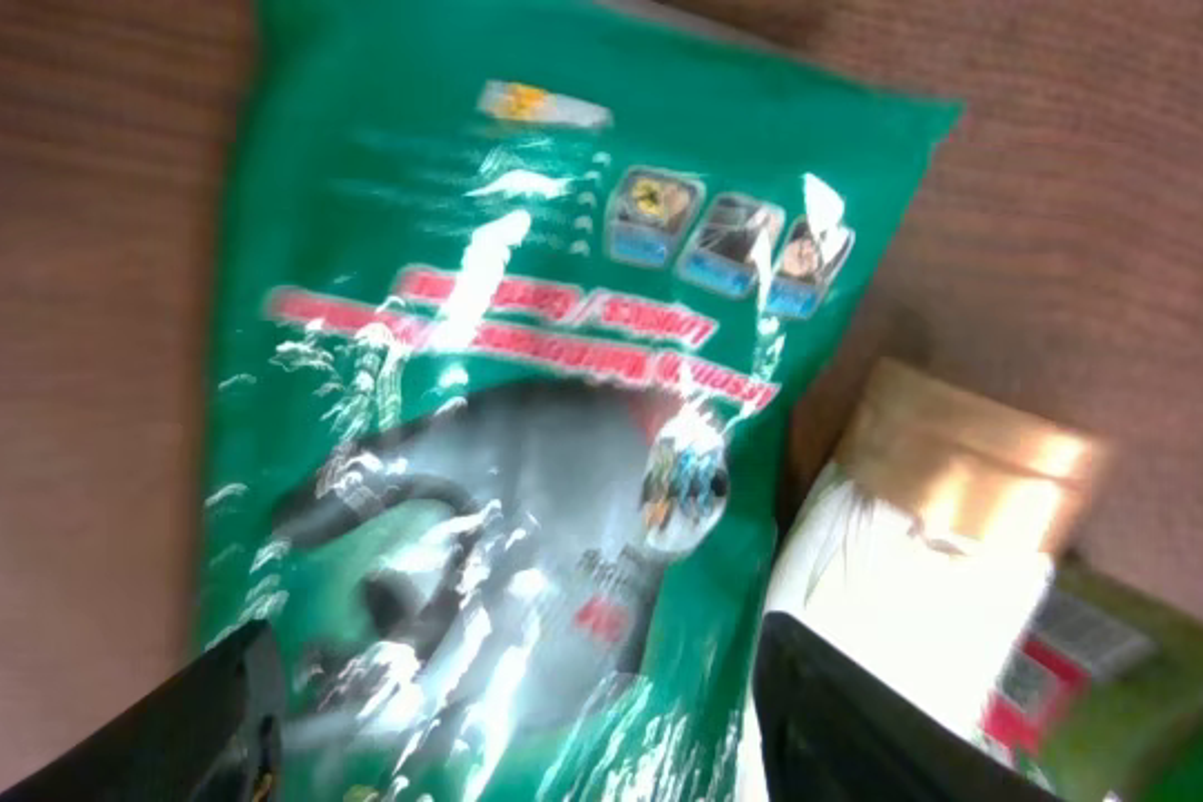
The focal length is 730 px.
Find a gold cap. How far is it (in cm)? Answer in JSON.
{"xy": [974, 464], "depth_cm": 14.7}
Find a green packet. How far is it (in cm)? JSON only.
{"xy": [562, 199], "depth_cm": 14.1}
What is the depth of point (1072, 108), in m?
0.181
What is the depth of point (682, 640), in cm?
16.9
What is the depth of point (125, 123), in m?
0.150
